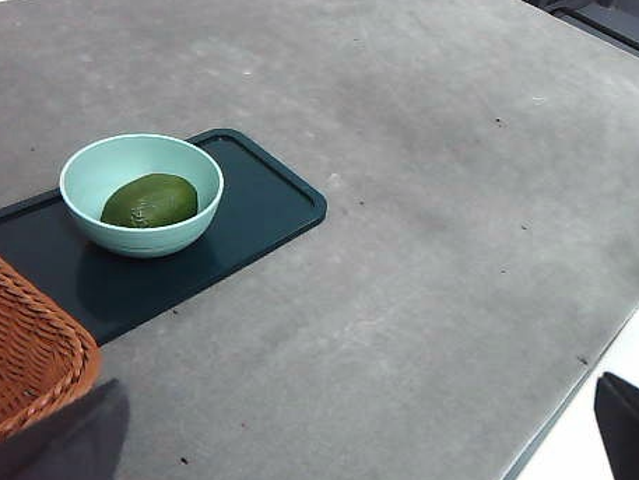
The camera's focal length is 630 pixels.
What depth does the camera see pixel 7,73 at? Roughly 712 mm from the viewpoint.
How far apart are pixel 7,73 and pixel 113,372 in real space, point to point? roughly 418 mm
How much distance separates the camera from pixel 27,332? 420 mm, roughly.
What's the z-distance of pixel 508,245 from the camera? Looks like 613 mm.
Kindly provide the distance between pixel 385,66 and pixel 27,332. 582 mm or so.
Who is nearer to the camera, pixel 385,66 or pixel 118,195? Pixel 118,195 is the nearer one.
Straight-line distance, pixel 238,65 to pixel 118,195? 323 mm or so.
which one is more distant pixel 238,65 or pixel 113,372 Farther: pixel 238,65
